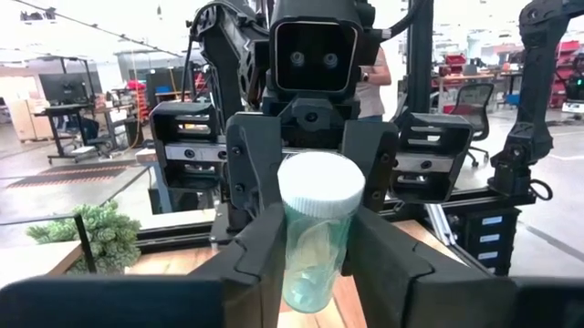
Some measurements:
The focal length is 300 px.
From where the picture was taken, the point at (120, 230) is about 45 centimeters away.
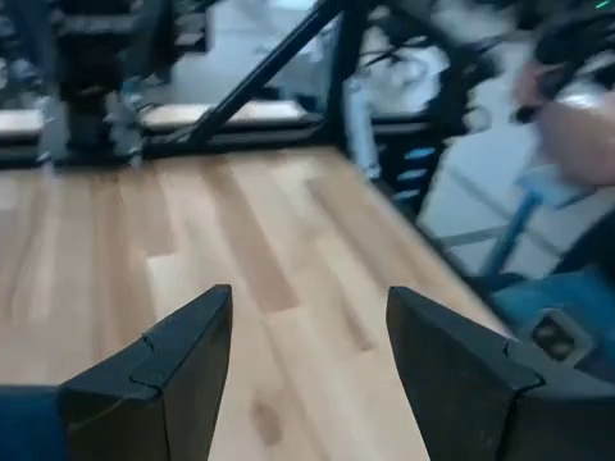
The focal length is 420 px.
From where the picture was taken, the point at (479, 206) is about 234 centimeters away.
